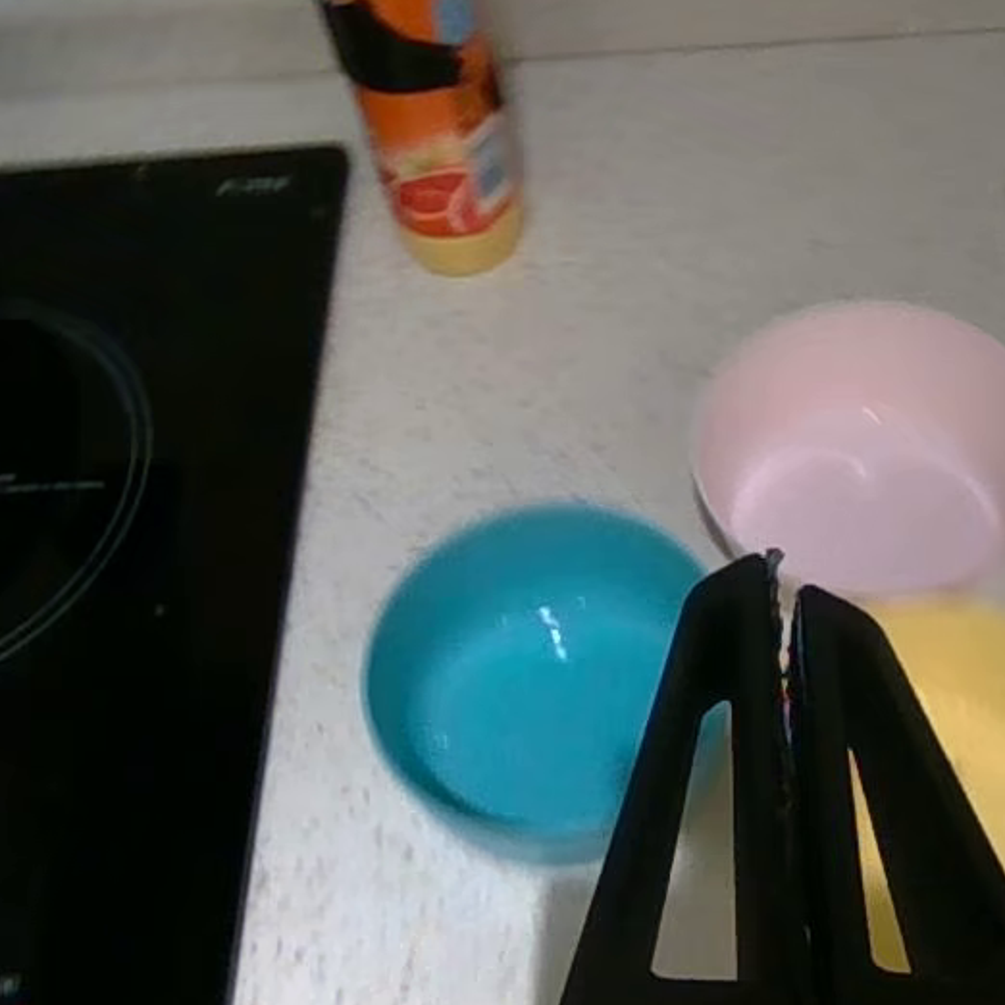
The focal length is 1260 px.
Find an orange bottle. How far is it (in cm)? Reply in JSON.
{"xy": [411, 43], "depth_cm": 41.8}
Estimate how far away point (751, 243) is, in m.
0.506
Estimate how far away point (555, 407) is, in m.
0.469
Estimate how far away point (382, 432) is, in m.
0.468
